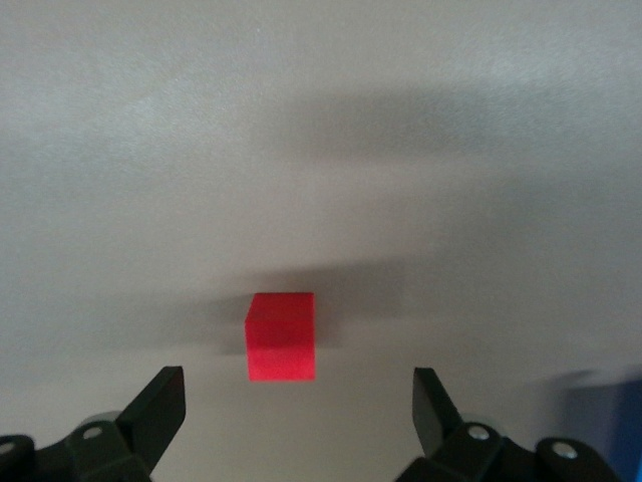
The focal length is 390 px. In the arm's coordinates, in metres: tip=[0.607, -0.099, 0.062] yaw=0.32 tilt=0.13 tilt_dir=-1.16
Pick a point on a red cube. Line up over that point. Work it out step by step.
Red cube: at (281, 337)
Where the gripper would land: (302, 360)
Error right in the image ≈ -0.010 m
Error up in the image ≈ 0.013 m
Image right, in the arm's axes = (cos(yaw), sin(yaw)) = (cos(0.32), sin(0.32)) = (0.949, 0.315)
Image up, in the arm's axes = (-sin(yaw), cos(yaw)) = (-0.315, 0.949)
Move = error right × image right + error up × image up = -0.010 × (0.949, 0.315) + 0.013 × (-0.315, 0.949) = (-0.014, 0.009) m
Target = tip + move = (0.607, -0.099) + (-0.014, 0.009) = (0.593, -0.090) m
Length of the move = √((-0.014)² + 0.009²) = 0.017 m
Lined up already (within 0.02 m)? 0.017 < 0.02, so yes
